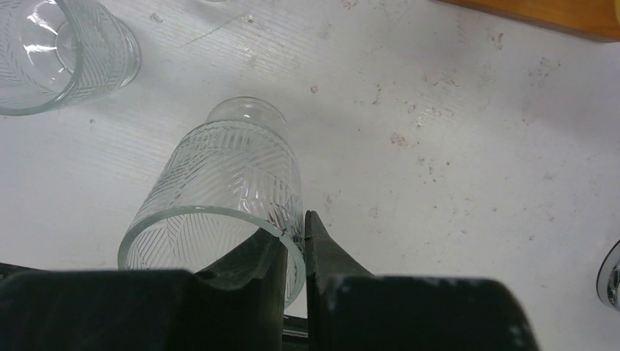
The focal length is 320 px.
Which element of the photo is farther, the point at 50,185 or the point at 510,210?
the point at 510,210

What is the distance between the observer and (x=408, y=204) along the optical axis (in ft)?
1.13

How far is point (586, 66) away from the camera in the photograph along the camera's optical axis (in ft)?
1.10

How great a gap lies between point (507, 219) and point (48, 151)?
47.6 cm

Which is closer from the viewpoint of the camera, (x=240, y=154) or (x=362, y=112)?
(x=240, y=154)

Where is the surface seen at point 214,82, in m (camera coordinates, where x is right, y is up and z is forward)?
(-0.079, 0.081, 0.266)

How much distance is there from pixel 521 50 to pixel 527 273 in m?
0.28

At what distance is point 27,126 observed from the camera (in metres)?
0.25

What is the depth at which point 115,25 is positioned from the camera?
192 mm

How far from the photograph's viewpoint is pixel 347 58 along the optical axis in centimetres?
28.2

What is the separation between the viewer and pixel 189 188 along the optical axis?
0.10m

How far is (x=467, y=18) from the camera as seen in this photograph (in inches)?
11.50

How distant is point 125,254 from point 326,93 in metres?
0.22

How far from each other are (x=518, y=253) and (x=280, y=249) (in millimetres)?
417

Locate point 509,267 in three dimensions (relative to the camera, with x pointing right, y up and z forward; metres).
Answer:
(0.261, -0.114, 0.406)

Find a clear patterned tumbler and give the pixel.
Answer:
(227, 182)

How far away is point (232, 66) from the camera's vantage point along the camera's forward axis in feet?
0.87

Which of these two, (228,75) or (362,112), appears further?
(362,112)
